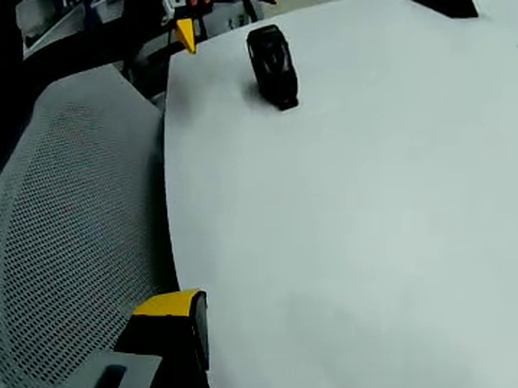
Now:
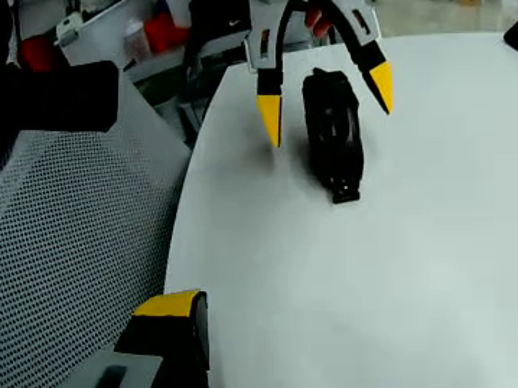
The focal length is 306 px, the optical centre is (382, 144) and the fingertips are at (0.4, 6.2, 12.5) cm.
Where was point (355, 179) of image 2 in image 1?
[292, 94]
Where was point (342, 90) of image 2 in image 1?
[275, 33]
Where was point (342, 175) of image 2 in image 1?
[283, 92]
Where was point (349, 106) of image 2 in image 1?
[282, 44]
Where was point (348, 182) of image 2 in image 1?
[288, 97]
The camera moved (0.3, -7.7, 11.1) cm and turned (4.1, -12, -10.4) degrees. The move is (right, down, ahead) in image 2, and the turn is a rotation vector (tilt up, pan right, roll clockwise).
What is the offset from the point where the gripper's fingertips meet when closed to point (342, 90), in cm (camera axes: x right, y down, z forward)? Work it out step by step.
In image 1: (275, 33)
Lens distortion: too large to triangulate
Estimated depth ≈ 26.4 cm
Right of the camera = (x − centre x) × depth ÷ focal length = (342 − 382) × 26.4 ÷ 306 = -3.5 cm
Down from the camera = (y − centre y) × depth ÷ focal length = (90 − 144) × 26.4 ÷ 306 = -4.7 cm
From the fingertips = (right, down, depth) − fingertips = (-3.5, -4.7, 26.4) − (0.4, 6.2, 12.5) = (-3.9, -10.9, 13.9) cm
Between the fingers? no
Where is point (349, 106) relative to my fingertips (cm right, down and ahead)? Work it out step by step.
In image 1: (282, 44)
Lens distortion: too large to triangulate
Estimated depth ≈ 25.9 cm
Right of the camera = (x − centre x) × depth ÷ focal length = (349 − 382) × 25.9 ÷ 306 = -2.8 cm
Down from the camera = (y − centre y) × depth ÷ focal length = (106 − 144) × 25.9 ÷ 306 = -3.2 cm
From the fingertips = (right, down, depth) − fingertips = (-2.8, -3.2, 25.9) − (0.4, 6.2, 12.5) = (-3.2, -9.4, 13.4) cm
Between the fingers? no
